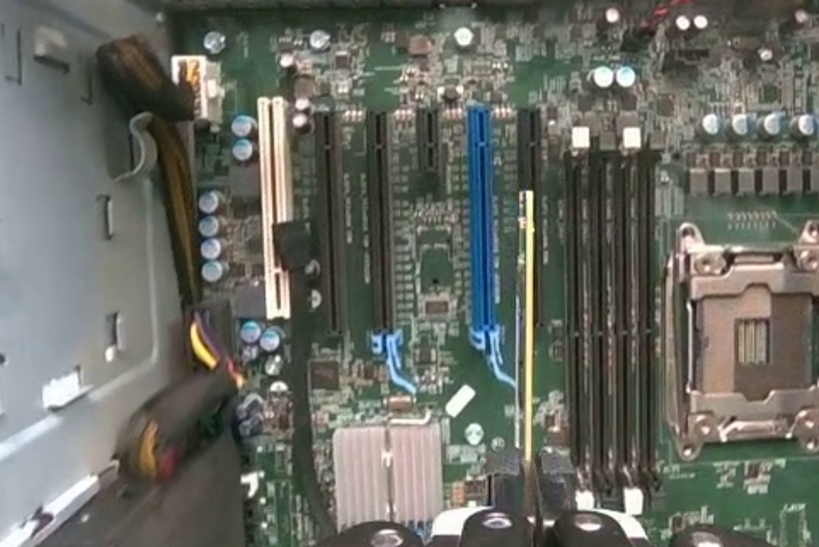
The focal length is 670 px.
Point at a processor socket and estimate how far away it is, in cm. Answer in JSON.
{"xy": [748, 310], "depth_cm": 28.5}
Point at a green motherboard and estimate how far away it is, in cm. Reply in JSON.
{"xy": [717, 128], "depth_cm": 27.5}
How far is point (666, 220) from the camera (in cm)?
28.4
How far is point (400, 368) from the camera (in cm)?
26.8
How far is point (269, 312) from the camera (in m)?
0.261
